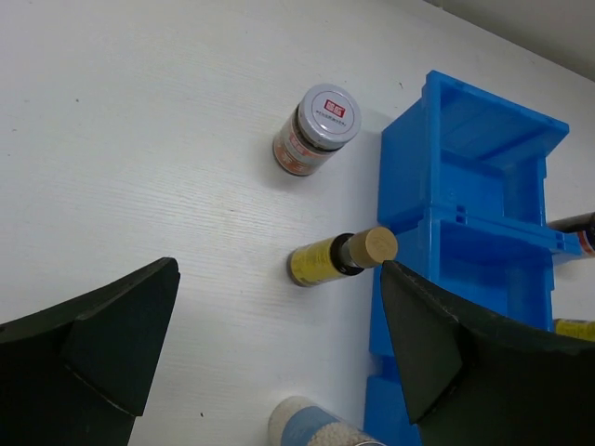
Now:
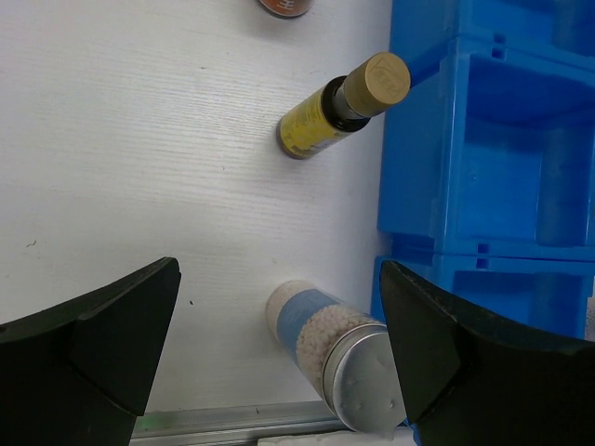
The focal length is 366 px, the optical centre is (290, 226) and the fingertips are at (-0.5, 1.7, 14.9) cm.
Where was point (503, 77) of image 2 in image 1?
[466, 234]
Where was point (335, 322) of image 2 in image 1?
[338, 440]
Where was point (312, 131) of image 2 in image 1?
[320, 271]
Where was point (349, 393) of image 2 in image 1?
out of view
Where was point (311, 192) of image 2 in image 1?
[313, 316]
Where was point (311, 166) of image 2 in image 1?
[314, 293]
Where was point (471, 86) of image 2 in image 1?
[443, 237]
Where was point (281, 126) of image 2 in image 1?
[291, 260]
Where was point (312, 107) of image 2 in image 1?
[322, 254]
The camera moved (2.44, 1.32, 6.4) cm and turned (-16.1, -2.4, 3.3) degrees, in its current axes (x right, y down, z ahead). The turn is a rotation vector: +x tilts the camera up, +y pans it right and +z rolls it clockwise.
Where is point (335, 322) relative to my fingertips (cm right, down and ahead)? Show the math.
Match in image 1: (338, 440)
Lens distortion: small
Without the rotation = (338, 440) rotated by (16.1, 2.4, -3.3) degrees = (356, 317)
Disparity in x = 356 - 335 = 21 px
Pixels from centre = 356 - 290 = 66 px
Depth = (focal length · move right - pixels from centre · move ahead) / disparity = (366 · 2.44 - 66 · 6.4) / 21 = (893.04 - 422.4) / 21 = 470.64 / 21 = 22.4 cm
Right of the camera = (x - centre x) · depth / focal length = (335 - 290) · 22.4 / 366 = 2.8 cm
Down from the camera = (y - centre y) · depth / focal length = (322 - 226) · 22.4 / 366 = 5.9 cm
From the fingertips = (right, down, depth) - fingertips = (2.8, 5.9, 22.4) - (-0.5, 1.7, 14.9) = (3.3, 4.2, 7.5) cm
Is that point where the fingertips would close? no
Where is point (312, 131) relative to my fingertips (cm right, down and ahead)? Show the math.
Match in image 1: (320, 271)
Lens distortion: small
Without the rotation = (320, 271) rotated by (16.1, 2.4, -3.3) degrees = (335, 165)
Disparity in y = 165 - 131 = 34 px
Pixels from centre = 165 - 226 = -61 px
Depth = (focal length · move down - pixels from centre · move ahead) / disparity = (366 · 1.32 - (-61) · 6.4) / 34 = (483.12 - (-390.4)) / 34 = 873.52 / 34 = 25.7 cm
Right of the camera = (x - centre x) · depth / focal length = (312 - 290) · 25.7 / 366 = 1.5 cm
Down from the camera = (y - centre y) · depth / focal length = (131 - 226) · 25.7 / 366 = -6.7 cm
From the fingertips = (right, down, depth) - fingertips = (1.5, -6.7, 25.7) - (-0.5, 1.7, 14.9) = (2.0, -8.4, 10.8) cm
Is that point where the fingertips would close? no
